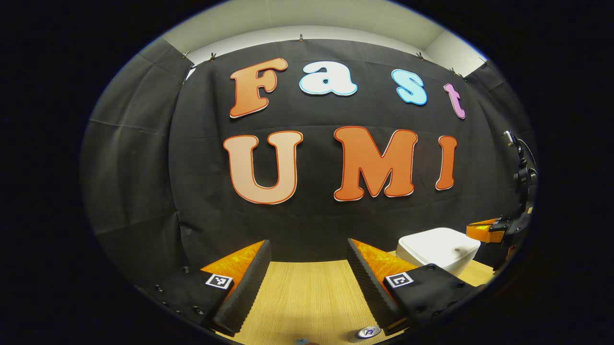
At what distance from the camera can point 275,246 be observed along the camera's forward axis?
578mm

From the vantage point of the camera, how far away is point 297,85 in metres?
0.544

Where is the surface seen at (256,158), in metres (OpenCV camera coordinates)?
(-0.191, -0.076, 0.566)

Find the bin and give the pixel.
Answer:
(438, 245)

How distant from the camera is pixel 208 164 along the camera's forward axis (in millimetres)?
566

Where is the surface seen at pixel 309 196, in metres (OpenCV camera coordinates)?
(0.012, 0.088, 0.557)

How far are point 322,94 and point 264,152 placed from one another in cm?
35.7

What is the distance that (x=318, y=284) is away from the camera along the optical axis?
1.410ft

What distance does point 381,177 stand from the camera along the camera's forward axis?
0.538 m

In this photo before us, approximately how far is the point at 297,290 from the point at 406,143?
762mm

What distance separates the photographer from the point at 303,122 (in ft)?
1.804

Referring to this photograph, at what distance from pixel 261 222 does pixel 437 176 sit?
0.812 metres

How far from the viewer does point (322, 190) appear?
0.553 metres

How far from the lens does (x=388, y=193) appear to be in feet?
1.764

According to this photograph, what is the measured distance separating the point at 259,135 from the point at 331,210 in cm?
42.8
